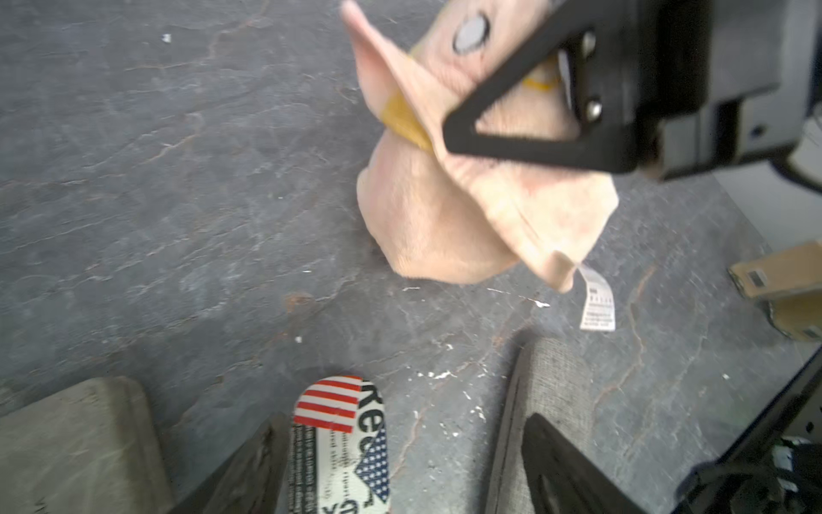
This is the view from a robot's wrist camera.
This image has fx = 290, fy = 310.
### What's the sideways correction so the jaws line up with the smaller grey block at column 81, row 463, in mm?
left 168 millimetres

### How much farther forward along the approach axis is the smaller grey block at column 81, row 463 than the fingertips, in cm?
2.5 centimetres

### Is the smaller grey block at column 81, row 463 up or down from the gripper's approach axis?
down

